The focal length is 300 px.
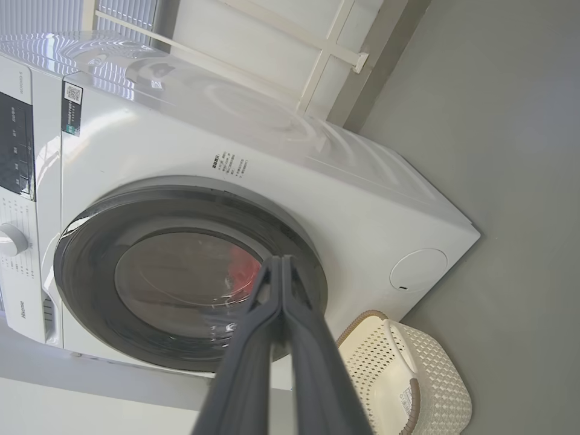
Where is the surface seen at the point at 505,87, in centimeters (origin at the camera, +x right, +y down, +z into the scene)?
(40.4, -24.3, 54.7)

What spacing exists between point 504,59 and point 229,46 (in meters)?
0.761

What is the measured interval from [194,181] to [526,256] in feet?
1.593

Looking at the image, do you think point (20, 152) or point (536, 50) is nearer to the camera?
point (20, 152)

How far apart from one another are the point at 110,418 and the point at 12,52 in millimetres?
1659

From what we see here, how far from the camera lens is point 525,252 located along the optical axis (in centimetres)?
43.6

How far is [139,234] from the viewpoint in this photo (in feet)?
1.379

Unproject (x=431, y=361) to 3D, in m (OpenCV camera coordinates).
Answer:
(0.213, 0.216, 0.443)

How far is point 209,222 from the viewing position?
0.389m

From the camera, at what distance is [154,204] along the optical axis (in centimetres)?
36.7

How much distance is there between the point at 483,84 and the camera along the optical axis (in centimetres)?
60.2

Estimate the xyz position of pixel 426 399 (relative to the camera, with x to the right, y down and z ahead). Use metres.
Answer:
(0.180, 0.238, 0.384)

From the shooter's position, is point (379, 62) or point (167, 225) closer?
point (167, 225)

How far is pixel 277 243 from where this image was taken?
412 millimetres

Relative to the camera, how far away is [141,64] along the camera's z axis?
0.465 meters

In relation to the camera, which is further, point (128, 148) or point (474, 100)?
point (474, 100)

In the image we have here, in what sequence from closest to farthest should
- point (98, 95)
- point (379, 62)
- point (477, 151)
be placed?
point (98, 95)
point (477, 151)
point (379, 62)

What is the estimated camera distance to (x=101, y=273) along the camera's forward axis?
455 mm

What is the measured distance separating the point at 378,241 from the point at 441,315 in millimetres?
203

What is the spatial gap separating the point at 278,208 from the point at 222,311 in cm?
32.5

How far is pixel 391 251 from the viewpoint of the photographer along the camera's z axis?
491 mm

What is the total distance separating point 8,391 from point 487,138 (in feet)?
6.694

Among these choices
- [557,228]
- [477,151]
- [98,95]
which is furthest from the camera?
[477,151]
